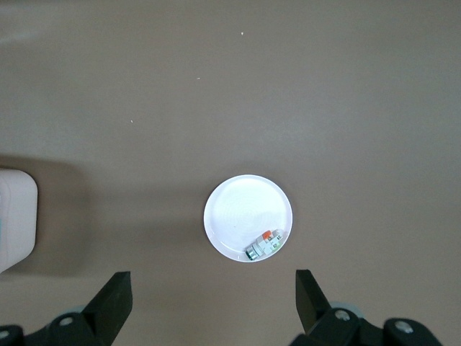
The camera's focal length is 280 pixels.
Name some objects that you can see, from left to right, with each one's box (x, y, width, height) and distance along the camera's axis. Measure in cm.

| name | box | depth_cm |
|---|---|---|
| white plastic container | [0, 169, 37, 104] | 52.5 |
| white round plate | [204, 174, 88, 88] | 59.2 |

